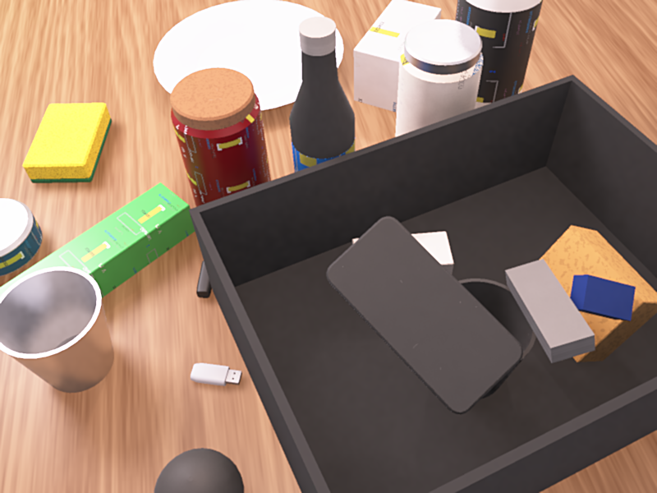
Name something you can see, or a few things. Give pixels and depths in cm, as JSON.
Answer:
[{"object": "jar", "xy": [437, 73], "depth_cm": 63.9}, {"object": "plug", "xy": [215, 375], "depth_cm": 58.5}]

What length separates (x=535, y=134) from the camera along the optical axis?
2.261 feet

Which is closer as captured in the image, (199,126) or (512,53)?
(199,126)

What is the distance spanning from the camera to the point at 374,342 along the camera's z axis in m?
0.607

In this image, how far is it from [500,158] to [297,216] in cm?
23.2

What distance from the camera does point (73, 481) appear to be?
537mm

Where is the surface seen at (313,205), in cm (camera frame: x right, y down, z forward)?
(-1.4, -3.9, 61.5)

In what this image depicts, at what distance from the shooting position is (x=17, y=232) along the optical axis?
0.664 meters

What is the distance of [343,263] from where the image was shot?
20.39 inches

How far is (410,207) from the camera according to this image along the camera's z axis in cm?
68.5

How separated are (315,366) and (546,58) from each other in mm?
542

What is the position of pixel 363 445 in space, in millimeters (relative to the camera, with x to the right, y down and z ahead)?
(29, 164, 545)

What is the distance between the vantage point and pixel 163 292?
2.145 feet

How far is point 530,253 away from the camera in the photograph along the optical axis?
0.665m

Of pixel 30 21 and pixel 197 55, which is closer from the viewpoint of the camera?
pixel 197 55

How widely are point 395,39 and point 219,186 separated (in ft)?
0.970

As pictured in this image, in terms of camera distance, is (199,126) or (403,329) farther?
(199,126)

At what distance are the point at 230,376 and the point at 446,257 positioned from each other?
22.3cm
